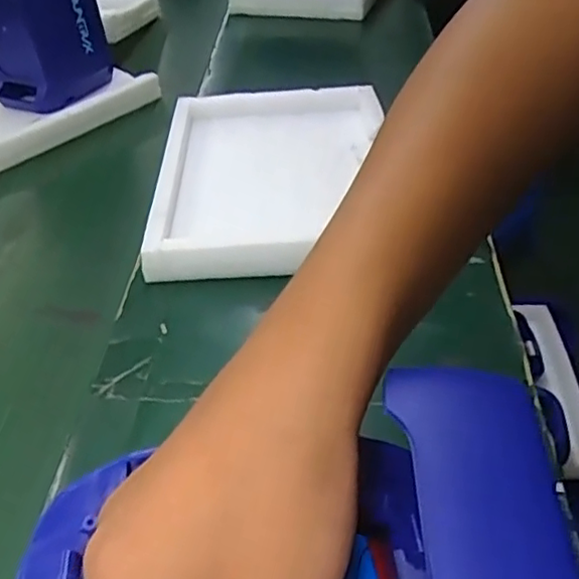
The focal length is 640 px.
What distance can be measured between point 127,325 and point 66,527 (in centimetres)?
42.9

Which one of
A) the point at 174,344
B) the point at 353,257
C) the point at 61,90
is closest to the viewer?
the point at 353,257

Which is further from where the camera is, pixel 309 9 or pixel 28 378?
pixel 309 9

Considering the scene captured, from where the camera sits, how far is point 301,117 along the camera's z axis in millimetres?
914

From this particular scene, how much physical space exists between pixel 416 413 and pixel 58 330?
1.780ft

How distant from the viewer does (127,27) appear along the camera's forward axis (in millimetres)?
1184

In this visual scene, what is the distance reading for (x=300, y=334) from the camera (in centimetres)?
20.6

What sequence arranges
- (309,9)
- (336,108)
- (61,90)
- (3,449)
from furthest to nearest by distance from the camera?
(309,9), (61,90), (336,108), (3,449)

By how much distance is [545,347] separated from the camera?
1222mm

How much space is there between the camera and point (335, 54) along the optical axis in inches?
49.65

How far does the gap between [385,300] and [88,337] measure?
1.648 ft

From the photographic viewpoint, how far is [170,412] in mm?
581

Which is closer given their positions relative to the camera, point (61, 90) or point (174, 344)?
point (174, 344)

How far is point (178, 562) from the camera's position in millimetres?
192

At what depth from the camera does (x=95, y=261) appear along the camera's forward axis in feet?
2.754

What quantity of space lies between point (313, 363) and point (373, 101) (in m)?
0.800

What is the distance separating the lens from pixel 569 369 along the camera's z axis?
120.6 cm

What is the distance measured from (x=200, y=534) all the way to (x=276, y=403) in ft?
0.145

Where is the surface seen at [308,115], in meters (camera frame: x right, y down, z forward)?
(0.027, -0.250, 0.912)

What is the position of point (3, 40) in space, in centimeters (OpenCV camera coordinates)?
(-45.2, -39.3, 97.3)

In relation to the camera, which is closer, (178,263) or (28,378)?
(28,378)

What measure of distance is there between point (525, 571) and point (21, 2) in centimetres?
97.6

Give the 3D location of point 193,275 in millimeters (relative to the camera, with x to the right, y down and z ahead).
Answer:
(-105, -16, 698)
